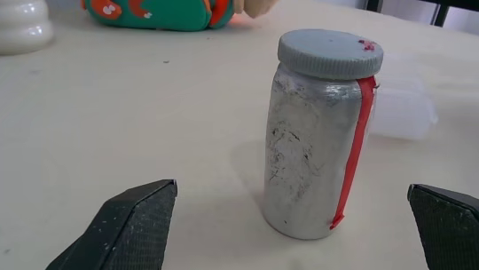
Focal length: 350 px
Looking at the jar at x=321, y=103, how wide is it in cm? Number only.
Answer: 5.0
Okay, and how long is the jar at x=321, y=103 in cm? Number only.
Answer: 11.3
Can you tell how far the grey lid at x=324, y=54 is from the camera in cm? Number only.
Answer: 15.1
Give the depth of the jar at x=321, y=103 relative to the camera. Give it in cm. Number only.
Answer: 15.6
